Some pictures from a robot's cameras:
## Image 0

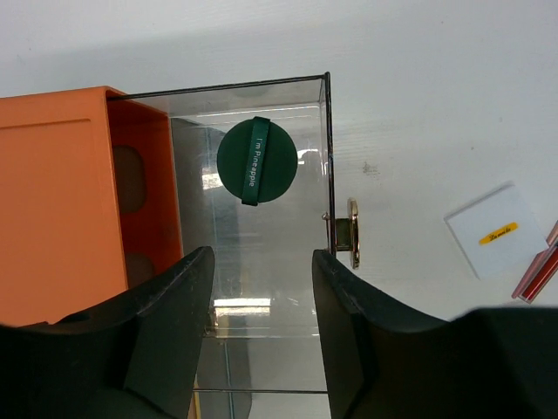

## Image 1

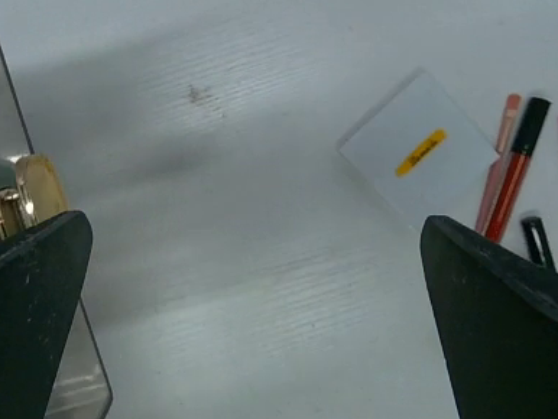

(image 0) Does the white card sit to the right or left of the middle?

right

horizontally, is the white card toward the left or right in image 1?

right

